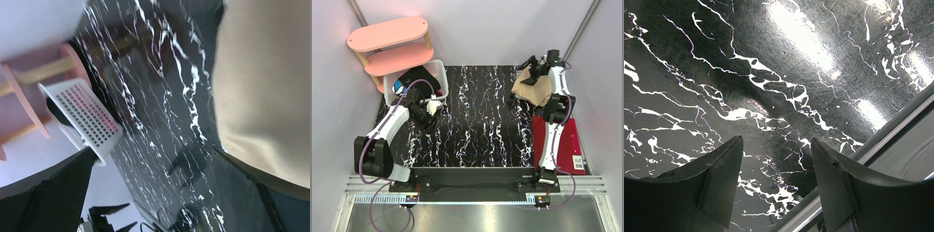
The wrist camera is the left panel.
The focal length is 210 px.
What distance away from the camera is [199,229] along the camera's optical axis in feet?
1.60

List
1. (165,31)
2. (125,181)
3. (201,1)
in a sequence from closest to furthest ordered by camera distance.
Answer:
(201,1) < (165,31) < (125,181)

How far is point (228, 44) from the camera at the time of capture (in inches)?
7.38

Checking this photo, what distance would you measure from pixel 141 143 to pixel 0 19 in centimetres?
36.8

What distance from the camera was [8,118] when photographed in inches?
30.62

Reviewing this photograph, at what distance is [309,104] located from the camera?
0.509ft

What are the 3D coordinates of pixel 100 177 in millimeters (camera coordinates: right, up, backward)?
(-255, -286, -983)

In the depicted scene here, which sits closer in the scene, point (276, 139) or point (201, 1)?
point (276, 139)

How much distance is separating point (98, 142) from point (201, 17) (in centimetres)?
40.7

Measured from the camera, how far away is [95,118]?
55.5cm

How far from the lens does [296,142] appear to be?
0.562 ft

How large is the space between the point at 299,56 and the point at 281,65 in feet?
0.04

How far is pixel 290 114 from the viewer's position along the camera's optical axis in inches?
6.60

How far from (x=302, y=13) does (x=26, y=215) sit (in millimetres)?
182

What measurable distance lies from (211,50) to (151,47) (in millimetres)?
110

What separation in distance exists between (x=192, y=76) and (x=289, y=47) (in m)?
0.12

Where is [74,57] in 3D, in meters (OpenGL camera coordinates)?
(-0.220, 0.160, -0.586)

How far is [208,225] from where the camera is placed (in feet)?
1.42

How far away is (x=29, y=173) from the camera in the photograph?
2.787 feet

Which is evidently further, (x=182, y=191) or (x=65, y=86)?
(x=65, y=86)

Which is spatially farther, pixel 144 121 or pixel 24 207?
pixel 144 121

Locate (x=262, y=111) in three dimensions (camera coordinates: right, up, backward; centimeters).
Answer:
(9.2, 0.4, -18.3)

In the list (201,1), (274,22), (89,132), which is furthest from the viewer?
(89,132)
